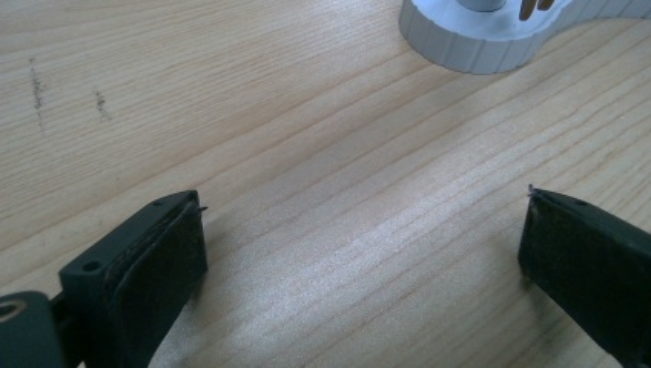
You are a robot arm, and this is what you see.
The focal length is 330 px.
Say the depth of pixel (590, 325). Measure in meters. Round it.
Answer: Approx. 0.07 meters.
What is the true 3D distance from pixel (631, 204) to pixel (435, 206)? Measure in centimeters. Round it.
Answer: Approx. 6 centimeters.
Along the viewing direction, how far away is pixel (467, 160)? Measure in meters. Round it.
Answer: Approx. 0.11 meters.
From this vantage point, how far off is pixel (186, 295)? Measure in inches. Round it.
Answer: Approx. 3 inches.
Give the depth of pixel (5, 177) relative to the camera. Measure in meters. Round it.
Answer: Approx. 0.11 meters.
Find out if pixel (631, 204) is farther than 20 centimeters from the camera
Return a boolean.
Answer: False
